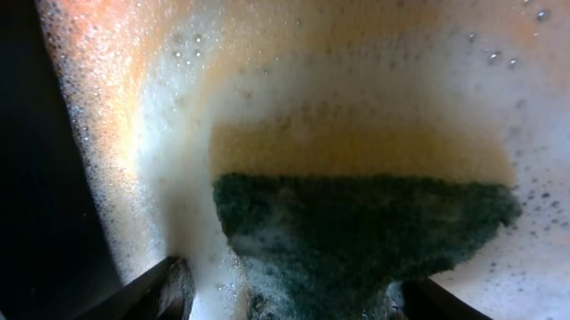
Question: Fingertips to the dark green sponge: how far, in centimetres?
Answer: 3.3 cm

